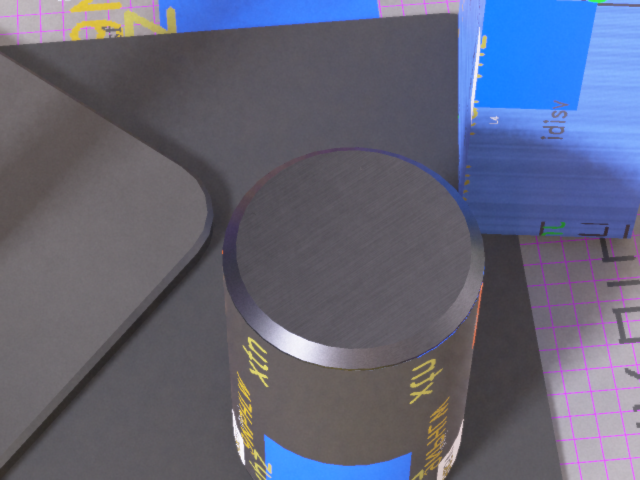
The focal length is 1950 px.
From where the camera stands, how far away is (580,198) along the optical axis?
0.659m

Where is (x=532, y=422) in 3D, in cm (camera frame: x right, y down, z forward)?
(7.0, 6.0, 64.1)

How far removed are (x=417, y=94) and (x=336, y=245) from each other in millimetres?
178

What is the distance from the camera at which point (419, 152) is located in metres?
0.699

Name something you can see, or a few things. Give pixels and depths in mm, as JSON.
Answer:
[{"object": "can", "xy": [351, 318], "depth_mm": 534}]

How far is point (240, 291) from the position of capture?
1.774 ft

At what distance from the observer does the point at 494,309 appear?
66.4 cm

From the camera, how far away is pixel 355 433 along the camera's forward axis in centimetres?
56.2

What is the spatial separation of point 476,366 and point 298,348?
134 millimetres

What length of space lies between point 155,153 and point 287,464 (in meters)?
0.145

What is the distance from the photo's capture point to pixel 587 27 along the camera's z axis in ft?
1.913

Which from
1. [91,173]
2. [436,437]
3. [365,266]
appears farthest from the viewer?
[91,173]

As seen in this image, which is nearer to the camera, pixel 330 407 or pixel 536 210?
pixel 330 407

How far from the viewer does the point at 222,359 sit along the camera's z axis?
65.3 centimetres

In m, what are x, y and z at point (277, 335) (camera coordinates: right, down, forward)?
(-0.012, 0.026, 0.534)

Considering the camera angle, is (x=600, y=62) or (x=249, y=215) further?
(x=600, y=62)

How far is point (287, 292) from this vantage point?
1.768 ft

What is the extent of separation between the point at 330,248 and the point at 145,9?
222 millimetres
